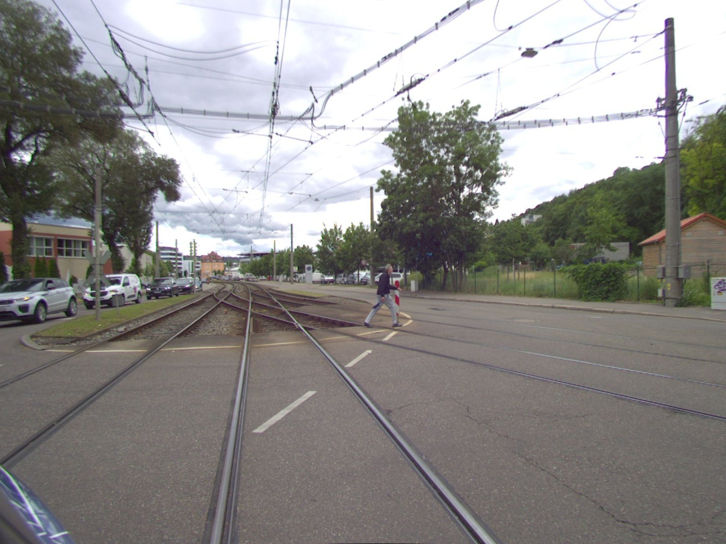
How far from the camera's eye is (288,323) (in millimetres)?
14823

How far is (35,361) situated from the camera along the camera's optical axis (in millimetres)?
8169

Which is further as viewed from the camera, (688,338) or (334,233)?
(334,233)

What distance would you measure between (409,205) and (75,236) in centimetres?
3736

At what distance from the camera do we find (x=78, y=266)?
1970 inches

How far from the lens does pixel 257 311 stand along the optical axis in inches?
838

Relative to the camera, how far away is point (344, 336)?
1059cm

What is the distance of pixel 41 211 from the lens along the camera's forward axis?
85.2 ft

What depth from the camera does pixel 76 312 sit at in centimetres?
1941

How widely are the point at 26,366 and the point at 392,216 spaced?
1123 inches

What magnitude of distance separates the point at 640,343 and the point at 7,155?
3142cm

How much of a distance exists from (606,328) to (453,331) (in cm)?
379

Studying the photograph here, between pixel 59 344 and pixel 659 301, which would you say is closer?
pixel 59 344

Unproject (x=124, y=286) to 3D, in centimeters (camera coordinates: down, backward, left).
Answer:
(77, -2599, 1334)

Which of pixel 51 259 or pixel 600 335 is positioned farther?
pixel 51 259

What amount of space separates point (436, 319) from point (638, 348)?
6334 mm

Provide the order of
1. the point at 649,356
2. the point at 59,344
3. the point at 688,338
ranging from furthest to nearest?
the point at 59,344
the point at 688,338
the point at 649,356

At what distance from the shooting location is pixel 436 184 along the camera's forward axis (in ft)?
116

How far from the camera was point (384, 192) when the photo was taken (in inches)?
1408

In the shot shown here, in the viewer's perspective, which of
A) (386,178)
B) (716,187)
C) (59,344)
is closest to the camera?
(59,344)

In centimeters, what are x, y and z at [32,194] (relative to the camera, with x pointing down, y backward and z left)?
(-411, -2532, 1786)

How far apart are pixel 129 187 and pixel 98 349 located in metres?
37.6

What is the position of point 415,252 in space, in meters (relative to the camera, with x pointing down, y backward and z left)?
(-1.63, -39.01, -4.64)
